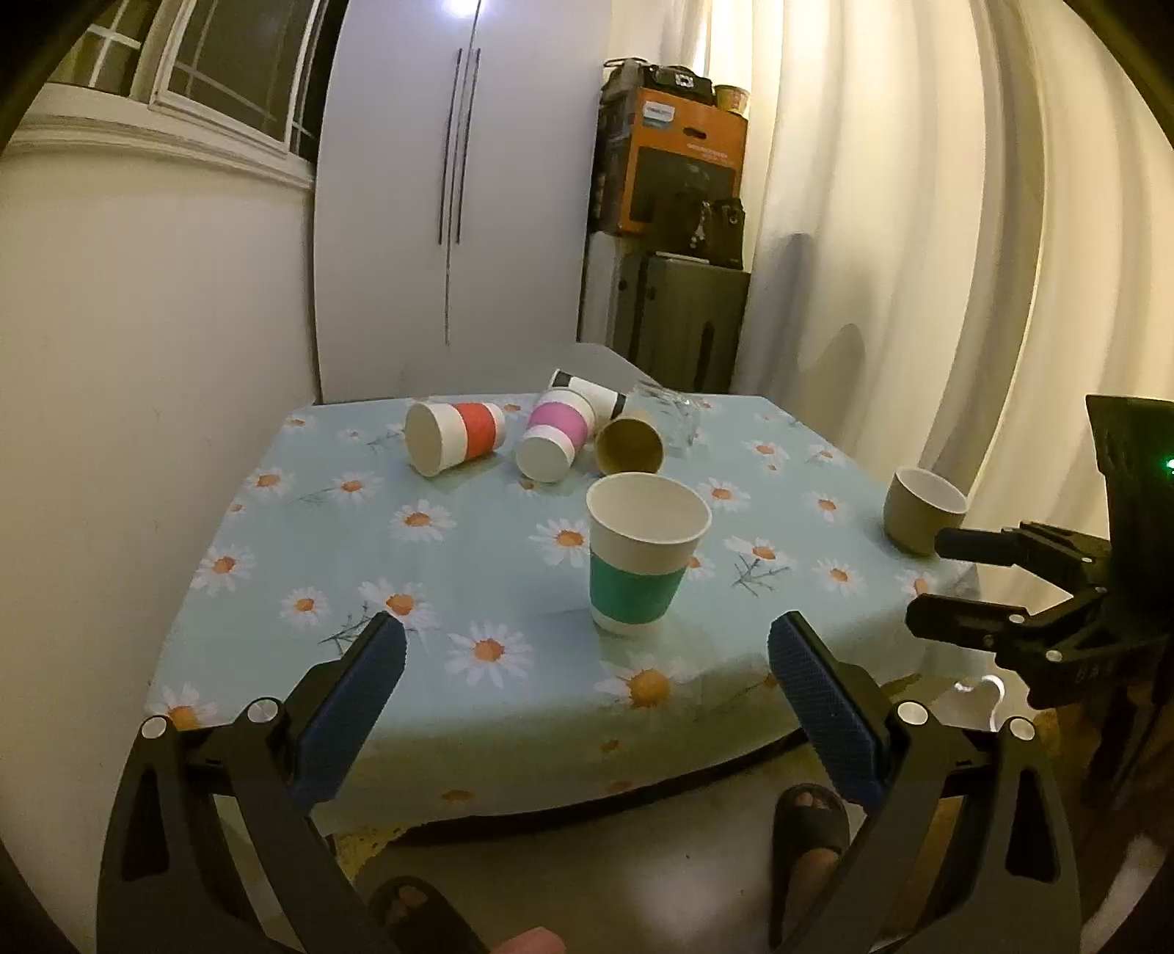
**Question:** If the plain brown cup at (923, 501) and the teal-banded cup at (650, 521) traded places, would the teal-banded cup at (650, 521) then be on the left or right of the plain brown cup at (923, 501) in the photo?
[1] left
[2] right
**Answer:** 2

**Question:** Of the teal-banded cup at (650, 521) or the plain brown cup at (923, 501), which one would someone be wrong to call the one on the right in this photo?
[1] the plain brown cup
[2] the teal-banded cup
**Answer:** 2

